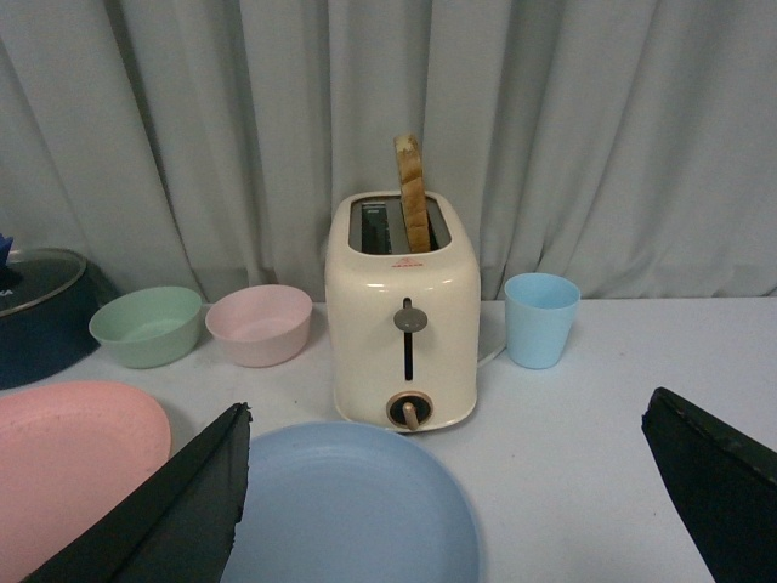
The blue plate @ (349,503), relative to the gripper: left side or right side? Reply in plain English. Horizontally, the blue plate @ (349,503) is offset from the gripper to the left.
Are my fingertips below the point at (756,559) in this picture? No.
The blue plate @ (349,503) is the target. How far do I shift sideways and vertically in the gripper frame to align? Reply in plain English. Aligning the claw with the blue plate @ (349,503) in gripper coordinates takes 1.6 inches to the left and 10.0 inches down.
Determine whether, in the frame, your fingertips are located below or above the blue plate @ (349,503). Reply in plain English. The fingertips appear above the blue plate @ (349,503) in the frame.
